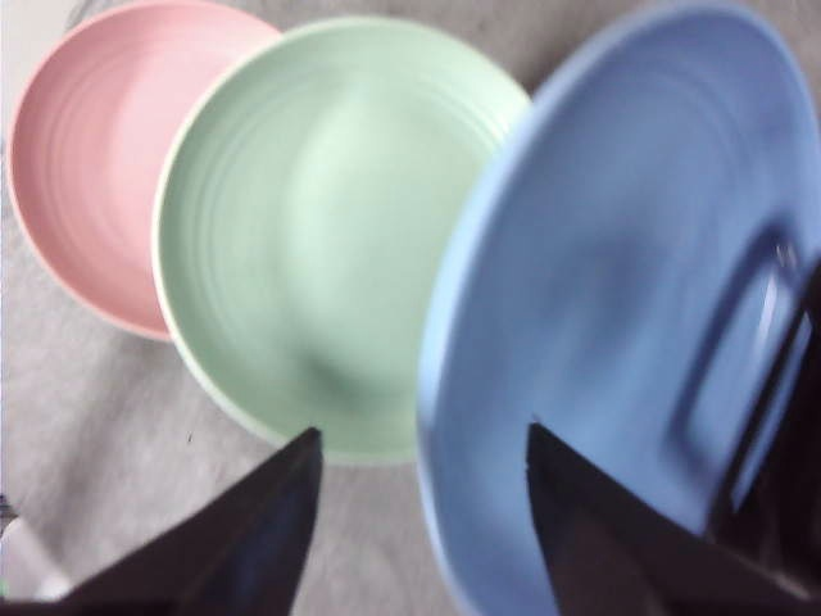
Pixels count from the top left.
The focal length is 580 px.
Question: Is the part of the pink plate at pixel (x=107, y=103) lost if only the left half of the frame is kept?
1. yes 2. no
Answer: 2. no

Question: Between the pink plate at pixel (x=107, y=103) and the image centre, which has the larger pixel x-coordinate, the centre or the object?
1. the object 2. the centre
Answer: 2. the centre

